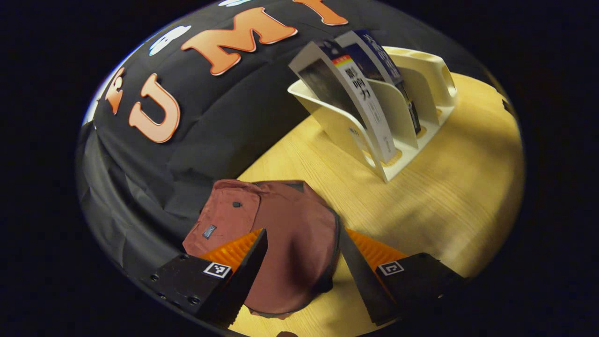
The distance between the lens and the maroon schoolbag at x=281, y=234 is 22.8 centimetres.
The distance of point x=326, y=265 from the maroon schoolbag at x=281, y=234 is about 9.9 centimetres.
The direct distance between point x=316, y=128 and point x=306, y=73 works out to 27.8 centimetres.
